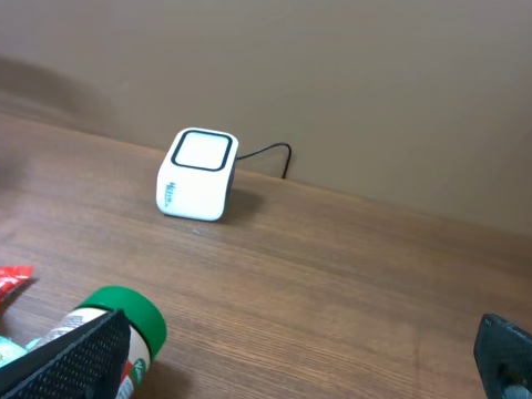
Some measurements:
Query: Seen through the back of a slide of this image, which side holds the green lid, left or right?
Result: right
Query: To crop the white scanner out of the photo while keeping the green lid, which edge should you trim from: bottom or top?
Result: top
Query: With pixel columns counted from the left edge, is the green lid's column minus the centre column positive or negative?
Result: negative
